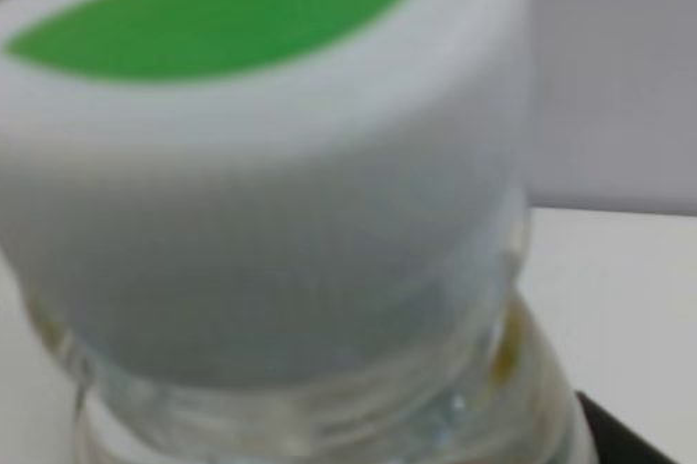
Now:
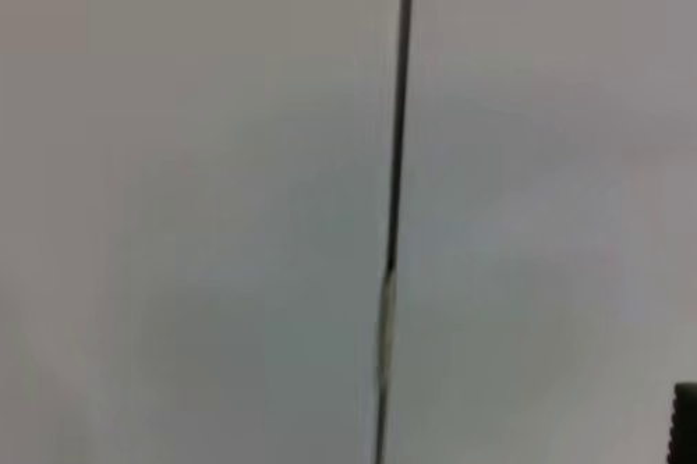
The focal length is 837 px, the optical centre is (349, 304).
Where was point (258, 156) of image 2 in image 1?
out of view
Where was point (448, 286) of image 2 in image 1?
out of view
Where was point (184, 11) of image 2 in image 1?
out of view
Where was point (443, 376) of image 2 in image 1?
out of view
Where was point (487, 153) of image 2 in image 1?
out of view
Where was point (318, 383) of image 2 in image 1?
out of view
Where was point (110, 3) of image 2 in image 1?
out of view
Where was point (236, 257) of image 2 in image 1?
out of view
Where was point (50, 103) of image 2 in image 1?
out of view
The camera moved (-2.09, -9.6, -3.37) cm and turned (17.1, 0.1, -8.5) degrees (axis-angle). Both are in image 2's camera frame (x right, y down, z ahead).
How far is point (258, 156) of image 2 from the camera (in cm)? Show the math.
Match in image 1: out of view, so can't triangulate
Estimated depth ≈ 34.7 cm
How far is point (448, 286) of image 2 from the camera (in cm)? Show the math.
Match in image 1: out of view, so can't triangulate
Estimated depth ≈ 34.7 cm
